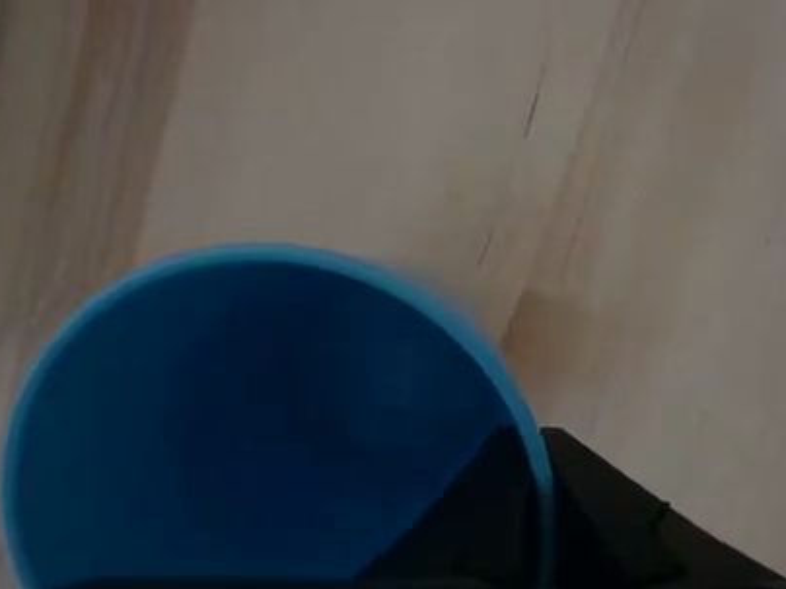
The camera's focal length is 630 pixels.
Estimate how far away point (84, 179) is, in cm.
17.9
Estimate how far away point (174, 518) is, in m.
0.118
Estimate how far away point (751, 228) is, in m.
0.179
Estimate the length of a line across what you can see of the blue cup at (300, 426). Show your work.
Physical size ~ 7.6 cm
Opposite edges: (15, 415), (540, 437)
Size in pixels = sqrt((540 - 15)**2 + (437 - 415)**2) = 525 px
